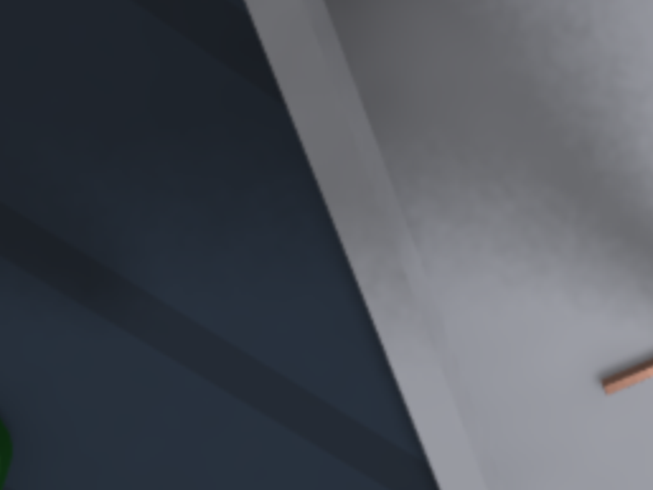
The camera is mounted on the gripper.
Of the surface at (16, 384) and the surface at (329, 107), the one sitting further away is the surface at (16, 384).
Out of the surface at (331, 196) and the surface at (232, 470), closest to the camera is the surface at (331, 196).
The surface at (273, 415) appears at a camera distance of one hundred sixty-four millimetres.
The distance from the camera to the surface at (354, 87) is one hundred forty-one millimetres.
